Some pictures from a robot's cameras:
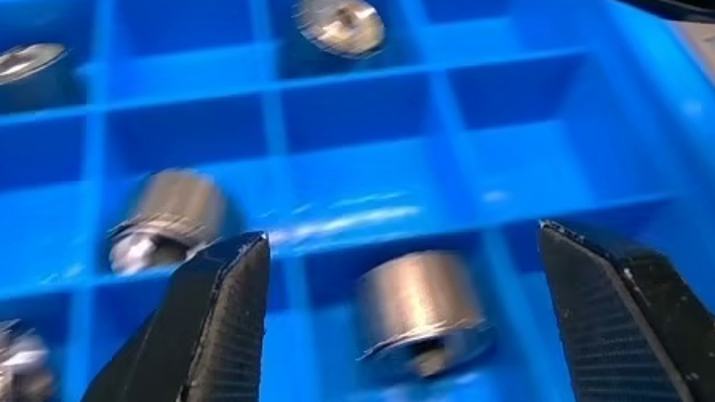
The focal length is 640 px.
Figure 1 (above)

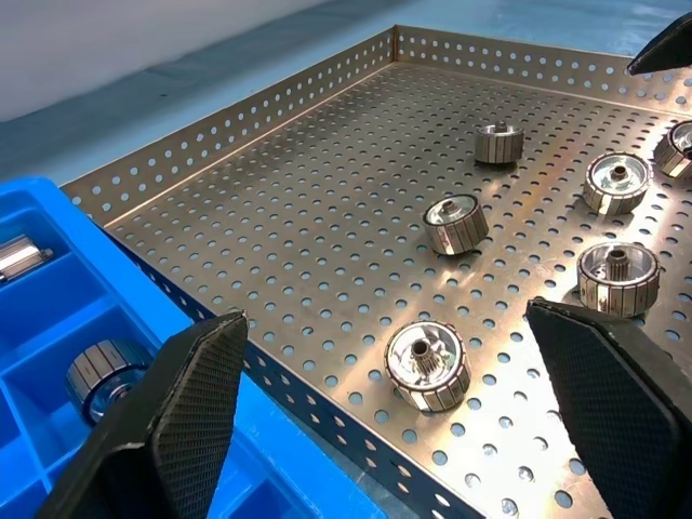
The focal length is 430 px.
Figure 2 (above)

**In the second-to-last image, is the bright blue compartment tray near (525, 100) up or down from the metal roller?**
up

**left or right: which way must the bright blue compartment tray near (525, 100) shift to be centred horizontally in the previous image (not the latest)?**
left

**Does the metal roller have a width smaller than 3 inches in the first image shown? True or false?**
true

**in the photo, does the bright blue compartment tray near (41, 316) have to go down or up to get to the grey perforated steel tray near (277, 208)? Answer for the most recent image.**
up

